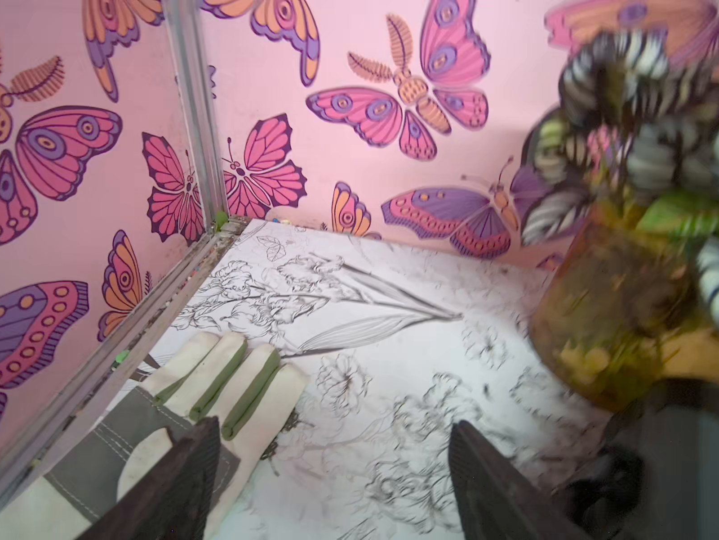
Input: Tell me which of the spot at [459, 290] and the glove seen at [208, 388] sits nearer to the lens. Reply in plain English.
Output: Closer: the glove seen at [208, 388]
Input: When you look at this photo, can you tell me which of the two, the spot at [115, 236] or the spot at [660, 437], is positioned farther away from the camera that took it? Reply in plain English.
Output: The spot at [115, 236] is farther.
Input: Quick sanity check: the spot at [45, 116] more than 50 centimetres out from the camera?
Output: no
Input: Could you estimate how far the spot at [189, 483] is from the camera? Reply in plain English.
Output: Somewhere near 7.6 centimetres.
